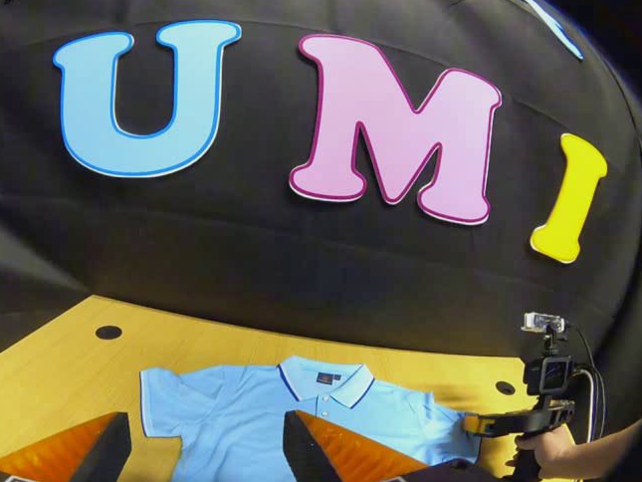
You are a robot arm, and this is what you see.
Estimate how far from the lens the spot at pixel column 162, row 374 is. (Unit: centimetres)

39.0 cm

From this vantage point, how far off is the wooden table located at column 22, row 387 (centimetres)?

25.2 cm

Can you tell me which is farther away, the light blue polo shirt located at column 251, row 447 or the black cloth wall located at column 191, row 248?

The black cloth wall

Guess how far the spot at pixel column 180, row 178 is from the lens. (Unit: centimetres)

45.5 cm

What's the depth to the spot at pixel column 28, row 61 (centimetres)?

32.2 cm

